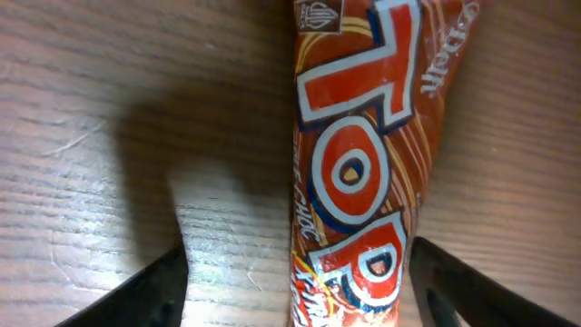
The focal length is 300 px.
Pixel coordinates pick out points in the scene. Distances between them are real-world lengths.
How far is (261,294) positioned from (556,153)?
0.425 feet

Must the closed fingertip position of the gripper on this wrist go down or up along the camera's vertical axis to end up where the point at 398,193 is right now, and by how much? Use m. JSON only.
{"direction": "up", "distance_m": 0.026}

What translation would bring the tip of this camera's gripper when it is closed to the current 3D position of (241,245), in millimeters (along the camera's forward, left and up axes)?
(5, 16, 6)

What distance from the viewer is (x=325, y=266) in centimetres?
8.4

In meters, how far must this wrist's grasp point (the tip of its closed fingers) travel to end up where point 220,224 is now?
0.026

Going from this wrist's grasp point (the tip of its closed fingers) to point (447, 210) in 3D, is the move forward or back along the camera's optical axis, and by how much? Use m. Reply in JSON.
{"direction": "forward", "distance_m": 0.020}

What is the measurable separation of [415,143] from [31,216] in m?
0.109

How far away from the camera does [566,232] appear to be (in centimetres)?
13.5

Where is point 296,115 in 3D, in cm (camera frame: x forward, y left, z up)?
(7.7, -0.2, 1.2)

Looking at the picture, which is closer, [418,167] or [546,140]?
[418,167]

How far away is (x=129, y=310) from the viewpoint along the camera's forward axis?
0.066 meters

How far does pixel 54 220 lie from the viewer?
0.276ft

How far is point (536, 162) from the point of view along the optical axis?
11.7cm

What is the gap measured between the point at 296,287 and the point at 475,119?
3.35 inches

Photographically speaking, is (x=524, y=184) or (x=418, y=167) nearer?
(x=418, y=167)

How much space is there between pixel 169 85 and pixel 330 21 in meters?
0.045

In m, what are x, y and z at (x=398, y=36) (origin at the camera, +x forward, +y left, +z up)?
(0.070, -0.026, 0.030)

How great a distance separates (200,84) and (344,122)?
0.041 m

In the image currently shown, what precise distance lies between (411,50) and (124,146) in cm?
8.0

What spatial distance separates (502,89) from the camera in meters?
0.103

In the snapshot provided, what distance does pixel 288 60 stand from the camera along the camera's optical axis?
84 millimetres

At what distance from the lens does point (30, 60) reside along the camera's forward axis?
7.1 cm

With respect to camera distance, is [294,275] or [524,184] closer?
[294,275]

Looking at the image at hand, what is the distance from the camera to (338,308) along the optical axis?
0.088 m

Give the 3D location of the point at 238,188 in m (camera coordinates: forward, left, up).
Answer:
(0.093, 0.016, -0.008)
